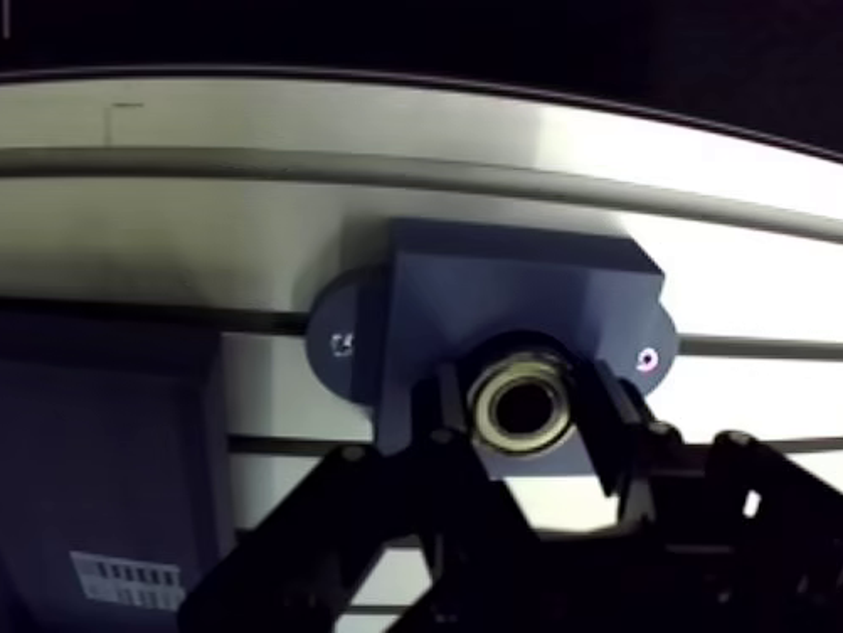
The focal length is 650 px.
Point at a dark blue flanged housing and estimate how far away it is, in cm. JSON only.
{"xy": [515, 287], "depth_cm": 16.6}
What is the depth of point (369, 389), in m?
0.194
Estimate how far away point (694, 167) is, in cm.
17.7
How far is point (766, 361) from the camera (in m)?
0.218
